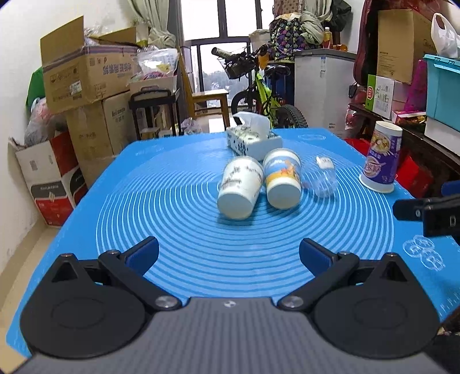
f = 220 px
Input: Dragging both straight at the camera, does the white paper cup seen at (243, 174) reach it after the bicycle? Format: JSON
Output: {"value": "no"}
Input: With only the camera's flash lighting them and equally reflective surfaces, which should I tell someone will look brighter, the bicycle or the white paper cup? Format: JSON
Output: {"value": "the white paper cup"}
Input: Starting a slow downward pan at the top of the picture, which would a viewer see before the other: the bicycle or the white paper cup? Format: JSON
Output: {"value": "the bicycle"}
